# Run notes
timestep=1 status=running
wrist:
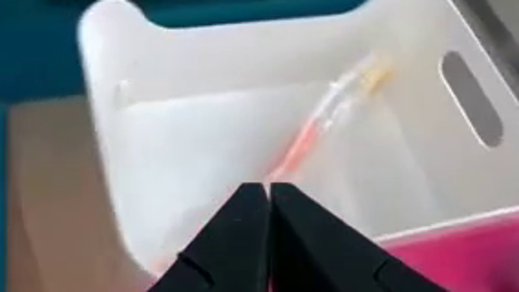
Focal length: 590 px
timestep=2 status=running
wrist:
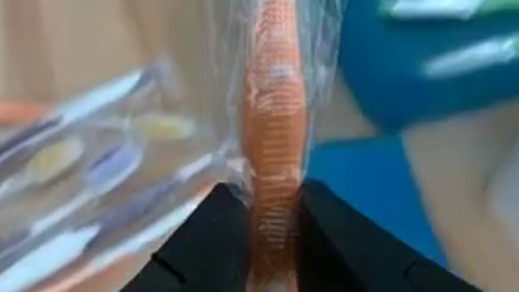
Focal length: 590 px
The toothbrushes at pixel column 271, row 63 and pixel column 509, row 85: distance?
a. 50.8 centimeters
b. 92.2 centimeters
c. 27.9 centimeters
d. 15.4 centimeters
c
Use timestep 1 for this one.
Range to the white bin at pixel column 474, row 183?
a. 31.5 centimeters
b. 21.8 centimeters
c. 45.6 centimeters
a
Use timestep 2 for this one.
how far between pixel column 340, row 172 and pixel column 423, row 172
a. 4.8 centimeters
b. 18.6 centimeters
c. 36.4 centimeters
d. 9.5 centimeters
a
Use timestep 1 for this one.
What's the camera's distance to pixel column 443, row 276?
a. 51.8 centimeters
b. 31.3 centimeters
b
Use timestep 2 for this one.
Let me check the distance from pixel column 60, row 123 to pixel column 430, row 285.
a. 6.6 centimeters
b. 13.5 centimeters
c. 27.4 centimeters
c
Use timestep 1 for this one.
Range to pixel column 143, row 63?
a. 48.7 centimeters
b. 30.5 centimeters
b
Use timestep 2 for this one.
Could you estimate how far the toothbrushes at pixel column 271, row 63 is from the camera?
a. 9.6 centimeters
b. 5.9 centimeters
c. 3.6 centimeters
a
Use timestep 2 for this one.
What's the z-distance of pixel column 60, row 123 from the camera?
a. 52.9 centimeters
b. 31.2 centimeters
b
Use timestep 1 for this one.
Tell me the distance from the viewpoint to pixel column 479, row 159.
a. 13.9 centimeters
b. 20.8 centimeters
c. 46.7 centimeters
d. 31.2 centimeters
d
